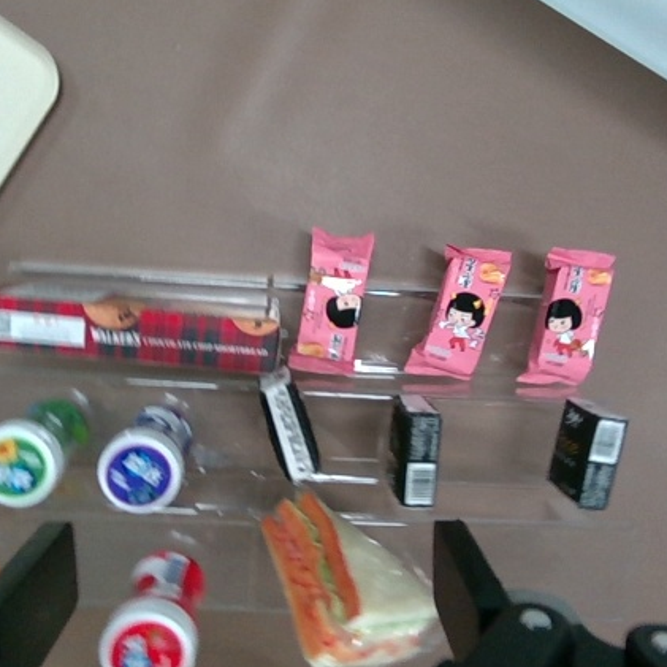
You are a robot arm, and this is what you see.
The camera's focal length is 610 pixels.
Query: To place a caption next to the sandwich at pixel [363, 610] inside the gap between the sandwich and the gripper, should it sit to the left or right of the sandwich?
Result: left
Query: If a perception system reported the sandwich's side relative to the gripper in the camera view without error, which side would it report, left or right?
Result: right
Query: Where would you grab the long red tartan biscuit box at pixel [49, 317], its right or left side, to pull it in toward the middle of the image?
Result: right
